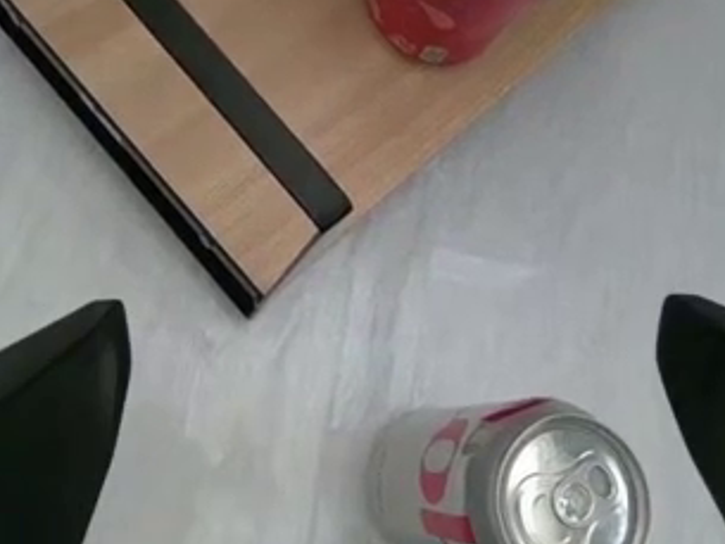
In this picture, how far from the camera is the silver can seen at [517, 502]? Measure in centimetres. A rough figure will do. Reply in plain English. 25 centimetres, roughly.
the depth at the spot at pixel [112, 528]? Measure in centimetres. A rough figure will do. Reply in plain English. I'd estimate 32 centimetres.
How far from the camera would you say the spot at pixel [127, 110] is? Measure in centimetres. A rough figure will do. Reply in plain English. Looks like 32 centimetres.
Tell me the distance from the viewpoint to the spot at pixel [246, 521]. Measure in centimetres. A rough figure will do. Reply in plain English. It's 34 centimetres away.
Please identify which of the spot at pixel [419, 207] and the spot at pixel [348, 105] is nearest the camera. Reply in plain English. The spot at pixel [348, 105] is closer to the camera.
